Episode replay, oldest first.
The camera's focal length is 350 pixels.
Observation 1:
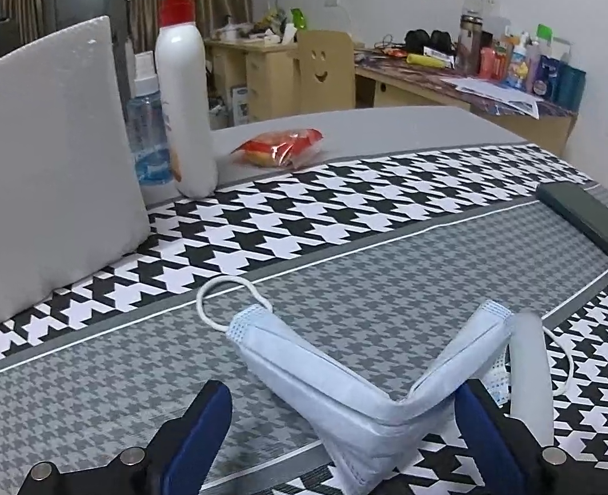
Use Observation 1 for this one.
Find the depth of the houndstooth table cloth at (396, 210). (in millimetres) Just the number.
266
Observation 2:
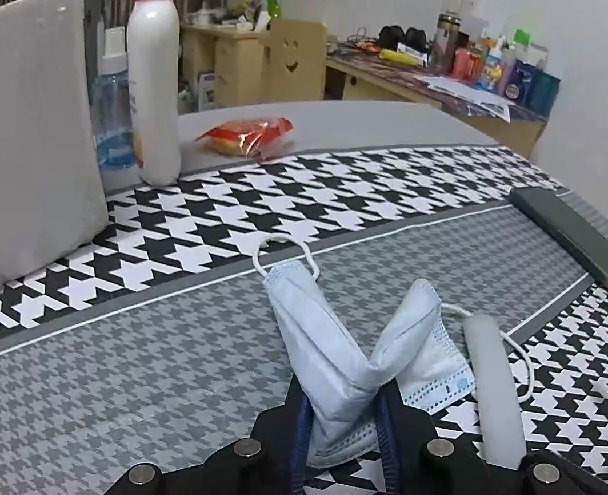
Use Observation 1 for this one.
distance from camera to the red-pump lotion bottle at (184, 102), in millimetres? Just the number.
238
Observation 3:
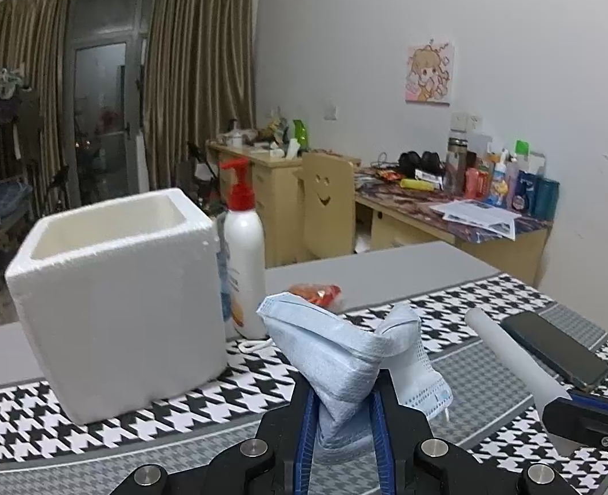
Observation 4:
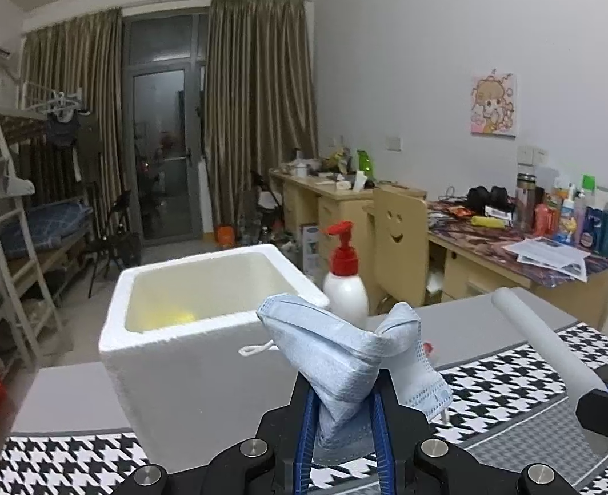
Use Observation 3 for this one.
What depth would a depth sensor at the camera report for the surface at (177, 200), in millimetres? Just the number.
349
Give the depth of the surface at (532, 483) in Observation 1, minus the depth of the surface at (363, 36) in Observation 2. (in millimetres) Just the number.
-1305
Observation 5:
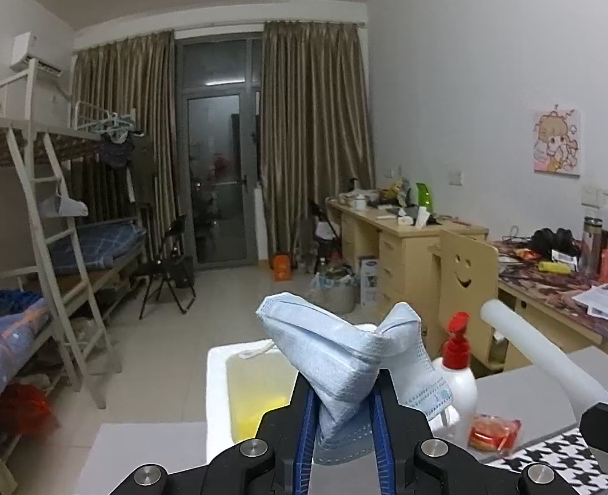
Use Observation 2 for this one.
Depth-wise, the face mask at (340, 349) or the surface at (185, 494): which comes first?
surface at (185, 494)
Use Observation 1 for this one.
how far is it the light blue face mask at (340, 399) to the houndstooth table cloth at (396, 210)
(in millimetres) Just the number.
185
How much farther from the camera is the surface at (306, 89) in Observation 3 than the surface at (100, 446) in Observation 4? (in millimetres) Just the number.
2243
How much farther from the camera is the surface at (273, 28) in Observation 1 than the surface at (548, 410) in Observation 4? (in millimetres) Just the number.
2010
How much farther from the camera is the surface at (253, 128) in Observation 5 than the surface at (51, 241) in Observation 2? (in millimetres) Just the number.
3504
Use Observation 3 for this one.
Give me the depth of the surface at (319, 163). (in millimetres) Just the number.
1267
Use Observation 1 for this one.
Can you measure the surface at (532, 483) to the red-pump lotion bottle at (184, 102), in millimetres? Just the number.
283
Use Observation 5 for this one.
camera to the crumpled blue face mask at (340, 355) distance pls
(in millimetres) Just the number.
100
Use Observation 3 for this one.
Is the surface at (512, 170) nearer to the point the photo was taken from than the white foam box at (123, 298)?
No.
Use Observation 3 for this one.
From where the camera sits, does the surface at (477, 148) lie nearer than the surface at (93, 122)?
Yes.
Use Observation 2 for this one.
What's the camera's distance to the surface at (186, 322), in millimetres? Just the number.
164
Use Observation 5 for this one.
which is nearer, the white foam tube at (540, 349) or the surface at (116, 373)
white foam tube at (540, 349)
